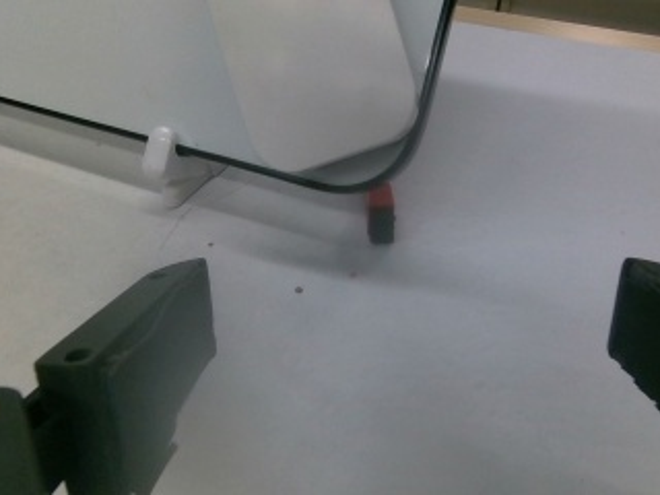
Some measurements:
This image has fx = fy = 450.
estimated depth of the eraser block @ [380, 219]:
7.3 in
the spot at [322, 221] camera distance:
8.0 in
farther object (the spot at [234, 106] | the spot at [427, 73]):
the spot at [234, 106]
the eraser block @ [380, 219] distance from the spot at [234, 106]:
3.0 in
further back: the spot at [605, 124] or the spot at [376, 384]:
the spot at [605, 124]
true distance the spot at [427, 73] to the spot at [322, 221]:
3.1 in
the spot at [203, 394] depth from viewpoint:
5.9 in
